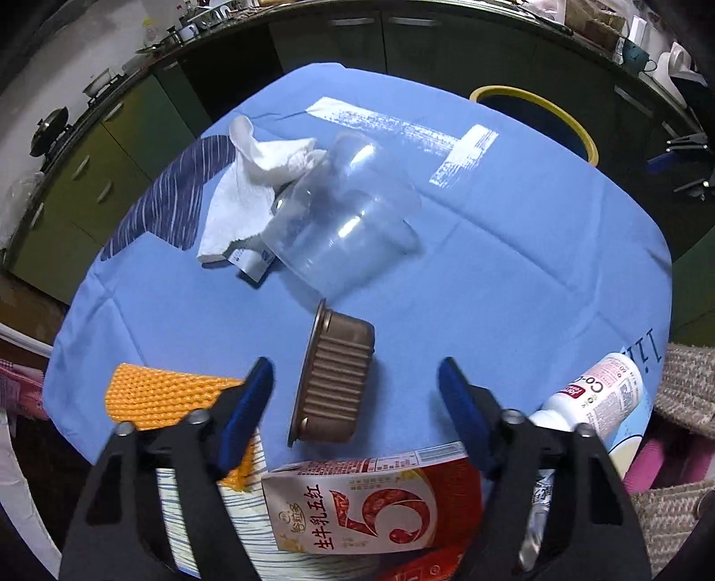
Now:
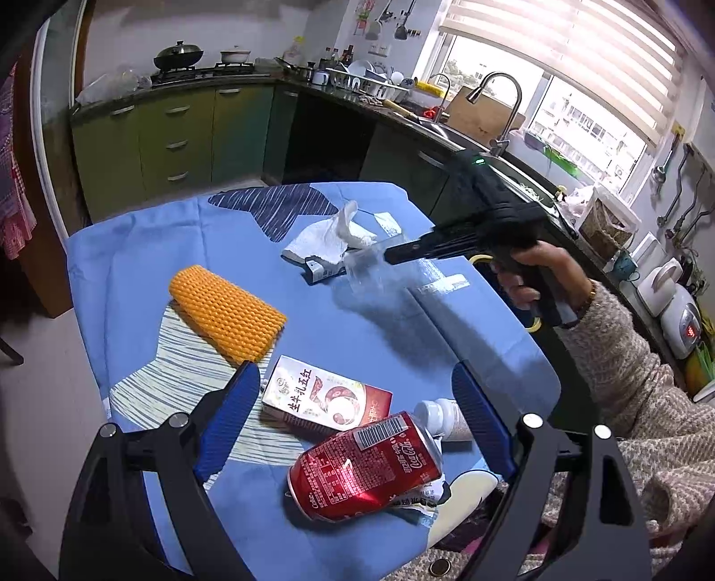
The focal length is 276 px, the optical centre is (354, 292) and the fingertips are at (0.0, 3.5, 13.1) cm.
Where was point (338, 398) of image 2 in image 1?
[385, 509]
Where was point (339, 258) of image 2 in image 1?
[270, 216]
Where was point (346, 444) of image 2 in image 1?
out of view
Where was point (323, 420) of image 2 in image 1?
[376, 547]
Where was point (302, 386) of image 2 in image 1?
[319, 512]
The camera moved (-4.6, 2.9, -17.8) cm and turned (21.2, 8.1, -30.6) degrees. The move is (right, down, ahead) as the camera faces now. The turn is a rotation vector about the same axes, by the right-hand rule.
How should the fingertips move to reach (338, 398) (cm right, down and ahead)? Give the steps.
Same point in image 1: (385, 509)
Lens distortion: too large to triangulate
Estimated depth ≈ 23.3 cm
Right of the camera ≈ -1.5 cm
Down from the camera ≈ 9.4 cm
Offset = (right, down, depth) - fingertips = (-1.5, 9.4, 23.3) - (0.0, 3.5, 13.1) = (-1.5, 5.9, 10.2) cm
Between the fingers? no
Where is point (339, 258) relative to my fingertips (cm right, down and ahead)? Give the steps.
Same point in image 1: (270, 216)
Lens distortion: small
Without the rotation = (270, 216) rotated by (-21.2, -8.1, 30.6) degrees = (257, 273)
Shift in x = 257 - 339 = -82 px
Pixels from centre = 257 - 354 = -97 px
Depth = (focal length × move right - pixels from centre × move ahead) / shift = (276 × (-4.6) - (-97) × (-17.8)) / (-82) = (-1269.6 - 1726.6) / (-82) = -2996.2 / (-82) = 36.5 cm
Right of the camera = (x - centre x) × depth / focal length = (339 - 354) × 36.5 / 276 = -2.0 cm
Down from the camera = (y - centre y) × depth / focal length = (258 - 292) × 36.5 / 276 = -4.5 cm
Offset = (right, down, depth) - fingertips = (-2.0, -4.5, 36.5) - (0.0, 3.5, 13.1) = (-2.0, -8.0, 23.4) cm
Between the fingers? no
